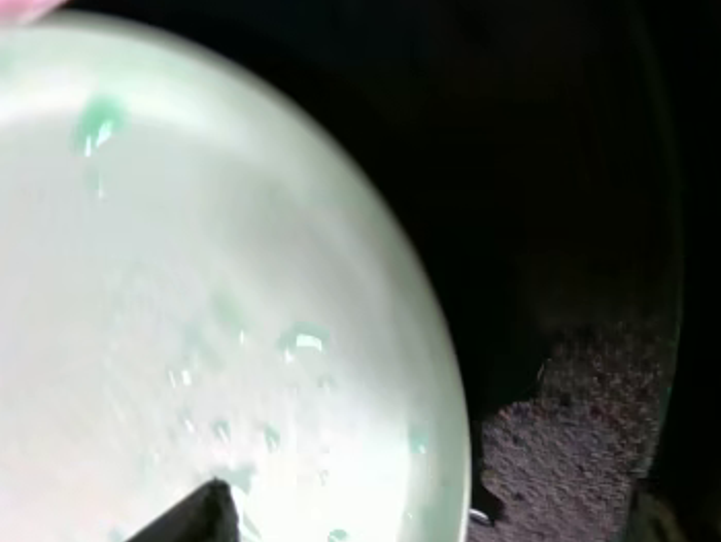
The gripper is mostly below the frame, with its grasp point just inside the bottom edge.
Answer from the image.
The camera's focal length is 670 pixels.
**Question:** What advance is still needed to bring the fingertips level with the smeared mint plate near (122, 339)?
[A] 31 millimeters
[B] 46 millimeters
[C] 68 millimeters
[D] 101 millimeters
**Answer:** [C] 68 millimeters

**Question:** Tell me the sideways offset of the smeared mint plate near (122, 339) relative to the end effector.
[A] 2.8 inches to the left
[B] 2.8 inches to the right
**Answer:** [A] 2.8 inches to the left

